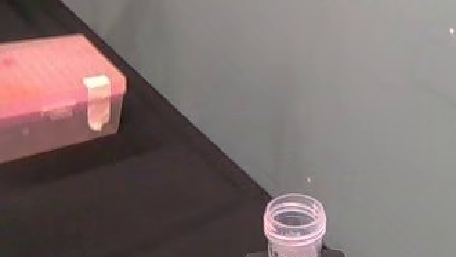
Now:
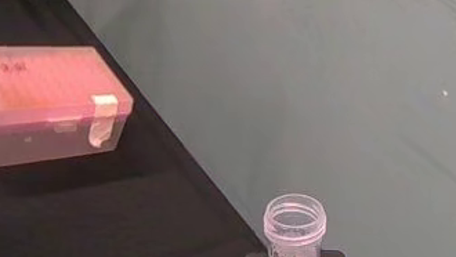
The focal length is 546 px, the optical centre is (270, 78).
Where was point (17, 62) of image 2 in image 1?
[5, 58]
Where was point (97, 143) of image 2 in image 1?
[97, 126]
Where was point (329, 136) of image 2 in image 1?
[344, 95]
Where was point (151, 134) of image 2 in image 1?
[153, 112]
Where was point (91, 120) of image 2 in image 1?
[87, 104]
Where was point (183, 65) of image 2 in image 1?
[191, 51]
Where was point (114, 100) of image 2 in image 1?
[105, 80]
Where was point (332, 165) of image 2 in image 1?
[351, 124]
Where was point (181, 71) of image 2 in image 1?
[191, 57]
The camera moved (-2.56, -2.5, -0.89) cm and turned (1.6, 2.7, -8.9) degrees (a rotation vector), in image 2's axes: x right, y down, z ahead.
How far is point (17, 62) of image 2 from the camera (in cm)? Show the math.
Same point in image 1: (5, 58)
Lens distortion: small
Corrected for the turn = (5, 58) rotated by (-1.6, -2.7, 8.9) degrees = (-22, 29)
Shift in x = -22 − 17 = -39 px
Pixels from centre = -22 − 270 = -292 px
Depth = (focal length × move right − pixels from centre × move ahead) / shift = (546 × (-2.56) − (-292) × (-0.89)) / (-39) = (-1397.76 − 259.88) / (-39) = -1657.64 / (-39) = 42.5 cm
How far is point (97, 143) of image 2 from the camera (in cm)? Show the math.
Same point in image 1: (97, 126)
Lens distortion: small
Corrected for the turn = (97, 126) rotated by (-1.6, -2.7, 8.9) degrees = (61, 112)
Shift in x = 61 − 97 = -36 px
Pixels from centre = 61 − 270 = -209 px
Depth = (focal length × move right − pixels from centre × move ahead) / shift = (546 × (-2.56) − (-209) × (-0.89)) / (-36) = (-1397.76 − 186.01) / (-36) = -1583.77 / (-36) = 44.0 cm
